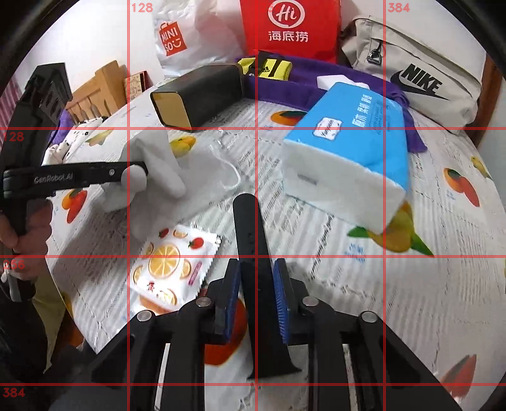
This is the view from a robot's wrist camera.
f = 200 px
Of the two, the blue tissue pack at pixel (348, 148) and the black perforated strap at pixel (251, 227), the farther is the black perforated strap.
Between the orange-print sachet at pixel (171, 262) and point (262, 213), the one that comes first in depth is the orange-print sachet at pixel (171, 262).
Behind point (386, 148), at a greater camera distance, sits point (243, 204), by forty-nine millimetres.
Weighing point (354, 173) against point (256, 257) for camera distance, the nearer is point (354, 173).
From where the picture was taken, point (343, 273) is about one hundred twenty millimetres away.
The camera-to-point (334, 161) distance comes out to one hundred nine millimetres.
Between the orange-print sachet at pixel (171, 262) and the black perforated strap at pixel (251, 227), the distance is sixty-six millimetres.
